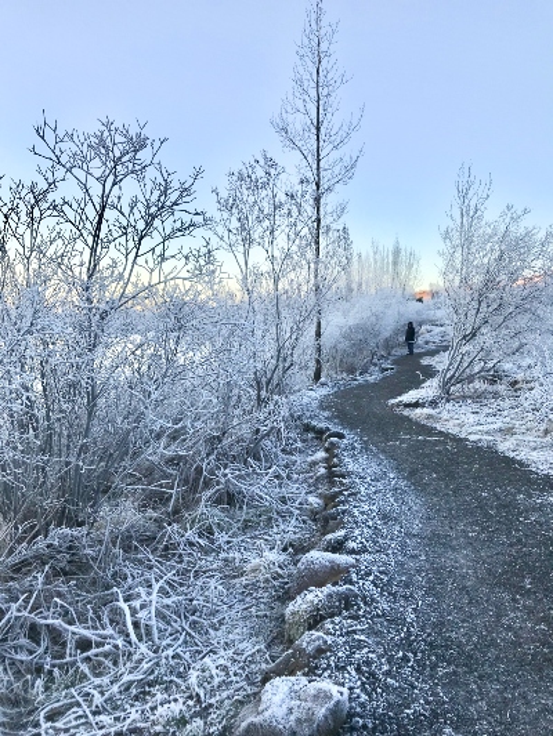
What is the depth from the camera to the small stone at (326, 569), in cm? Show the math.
Edge pixels: (292, 581), (355, 561)
Real size across the view ≈ 39.1 cm
Size in pixels = √((355 − 292)² + (581 − 561)²) = 66 px
Focal length ≈ 510 px
Distance from the camera = focal length × real size ÷ size in pixels = 510 × 39.1 ÷ 66 = 302.1 cm
